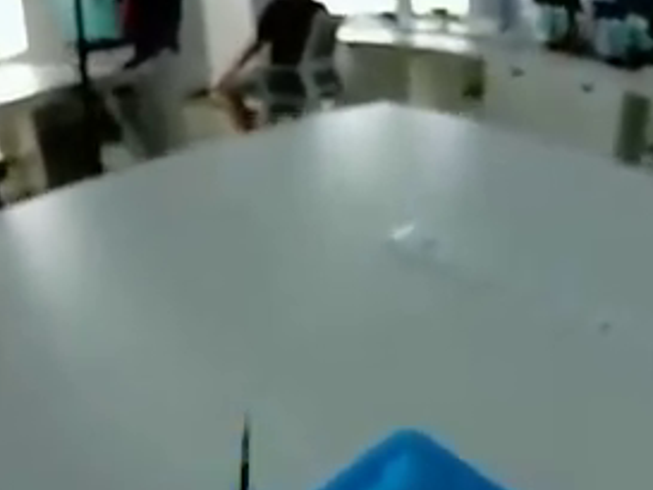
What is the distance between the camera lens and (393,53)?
3167 millimetres

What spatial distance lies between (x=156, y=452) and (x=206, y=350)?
10.4 cm

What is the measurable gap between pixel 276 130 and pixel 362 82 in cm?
249.9

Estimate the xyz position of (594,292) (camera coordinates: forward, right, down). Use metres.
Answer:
(0.456, 0.270, 0.044)

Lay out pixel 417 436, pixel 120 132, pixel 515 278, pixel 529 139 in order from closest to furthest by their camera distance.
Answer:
pixel 417 436 < pixel 515 278 < pixel 529 139 < pixel 120 132

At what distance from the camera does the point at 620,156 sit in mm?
2291

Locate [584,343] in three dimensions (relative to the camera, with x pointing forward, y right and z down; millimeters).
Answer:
(388, 223, 79)

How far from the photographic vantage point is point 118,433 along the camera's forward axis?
0.29 meters

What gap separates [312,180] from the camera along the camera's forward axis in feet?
2.28

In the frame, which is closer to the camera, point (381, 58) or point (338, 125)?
point (338, 125)

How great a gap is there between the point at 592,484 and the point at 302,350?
9.13 inches

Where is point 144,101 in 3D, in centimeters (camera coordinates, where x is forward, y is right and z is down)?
(219.9, -82.9, -68.2)

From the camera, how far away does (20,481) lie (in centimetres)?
24.5

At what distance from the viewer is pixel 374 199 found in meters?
0.64

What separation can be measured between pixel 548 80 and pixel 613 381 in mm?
2314

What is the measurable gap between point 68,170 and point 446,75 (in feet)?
8.35

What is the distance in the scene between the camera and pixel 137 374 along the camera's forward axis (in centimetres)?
34.4

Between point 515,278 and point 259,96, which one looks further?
point 259,96

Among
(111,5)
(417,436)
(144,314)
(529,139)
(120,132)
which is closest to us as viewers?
(417,436)

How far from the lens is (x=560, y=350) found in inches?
14.98

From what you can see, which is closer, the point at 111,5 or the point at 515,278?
the point at 515,278

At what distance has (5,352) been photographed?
13.84 inches

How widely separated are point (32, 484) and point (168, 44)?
241.1 centimetres
